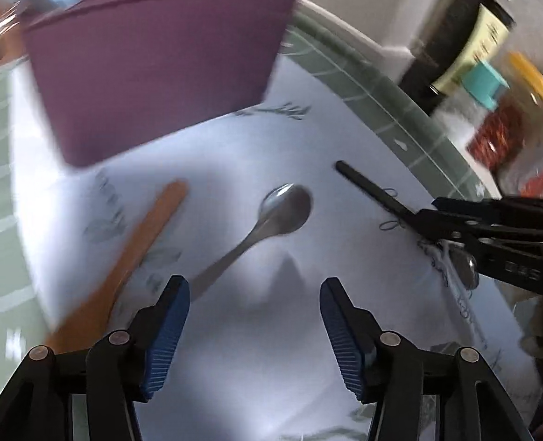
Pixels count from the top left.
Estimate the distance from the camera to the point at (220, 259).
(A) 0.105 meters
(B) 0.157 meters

B

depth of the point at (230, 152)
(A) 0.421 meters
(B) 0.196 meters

B

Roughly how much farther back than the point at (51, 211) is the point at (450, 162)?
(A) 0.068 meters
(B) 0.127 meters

B

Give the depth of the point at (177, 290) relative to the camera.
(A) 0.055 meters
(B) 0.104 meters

B

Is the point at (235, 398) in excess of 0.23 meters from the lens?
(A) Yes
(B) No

B

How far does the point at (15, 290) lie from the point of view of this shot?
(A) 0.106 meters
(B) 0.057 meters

A

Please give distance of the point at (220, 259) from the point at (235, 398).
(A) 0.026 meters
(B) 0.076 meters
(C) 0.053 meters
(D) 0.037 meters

B

